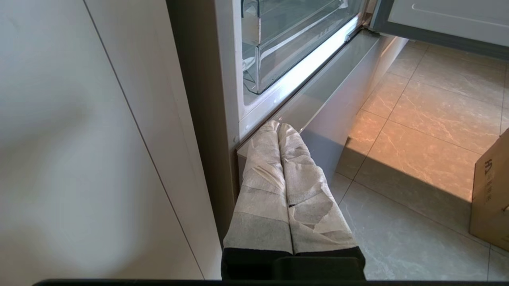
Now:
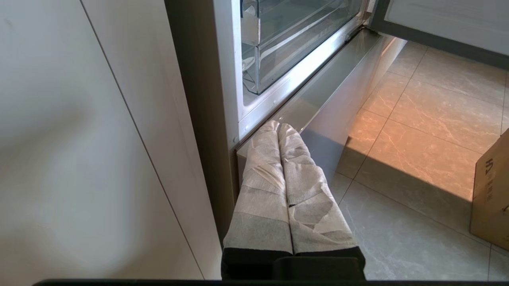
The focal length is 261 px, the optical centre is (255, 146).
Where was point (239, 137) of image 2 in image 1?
[239, 137]
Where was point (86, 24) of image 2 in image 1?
[89, 23]
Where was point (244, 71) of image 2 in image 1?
[244, 71]
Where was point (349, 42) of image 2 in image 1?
[348, 42]
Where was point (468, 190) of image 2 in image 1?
[467, 190]
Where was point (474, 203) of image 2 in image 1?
[473, 204]
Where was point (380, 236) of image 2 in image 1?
[379, 236]
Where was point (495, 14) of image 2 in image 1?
[494, 15]
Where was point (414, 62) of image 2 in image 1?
[413, 63]
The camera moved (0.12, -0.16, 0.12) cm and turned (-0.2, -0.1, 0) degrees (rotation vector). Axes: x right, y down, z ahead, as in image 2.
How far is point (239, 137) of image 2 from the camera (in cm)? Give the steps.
Same point in image 1: (239, 137)
Lens distortion: small
Corrected for the turn = (239, 137) rotated by (0.2, 0.1, 0) degrees = (239, 136)
Shift in y = 136 - 137 = -1 px, too small to triangulate
Estimated depth ≈ 41.0 cm
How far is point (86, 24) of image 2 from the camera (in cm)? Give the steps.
Same point in image 1: (89, 23)
Lens distortion: small
Corrected for the turn = (89, 23) rotated by (0.2, 0.1, 0) degrees = (89, 22)
Shift in x = 89 - 86 = 3 px, too small to triangulate
Estimated depth ≈ 18.1 cm
